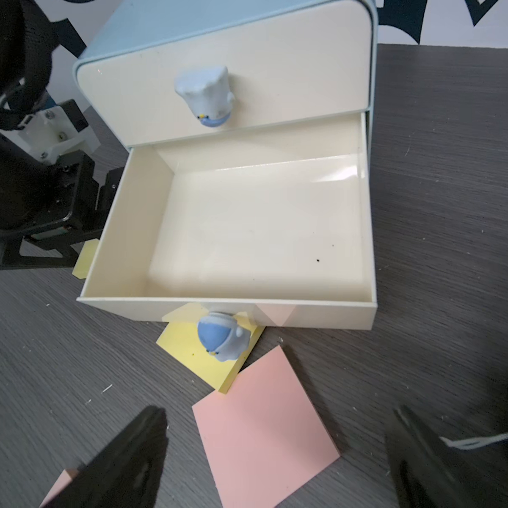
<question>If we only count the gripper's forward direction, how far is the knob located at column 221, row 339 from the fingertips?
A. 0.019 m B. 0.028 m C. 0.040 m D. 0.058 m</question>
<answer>D.</answer>
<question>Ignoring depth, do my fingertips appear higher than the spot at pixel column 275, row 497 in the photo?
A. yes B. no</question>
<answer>A.</answer>
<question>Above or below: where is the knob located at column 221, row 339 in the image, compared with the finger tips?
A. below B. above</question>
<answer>B.</answer>
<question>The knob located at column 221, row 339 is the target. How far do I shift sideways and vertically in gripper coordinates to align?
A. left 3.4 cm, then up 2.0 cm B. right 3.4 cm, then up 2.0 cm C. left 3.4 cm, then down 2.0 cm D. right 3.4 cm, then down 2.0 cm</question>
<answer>C.</answer>
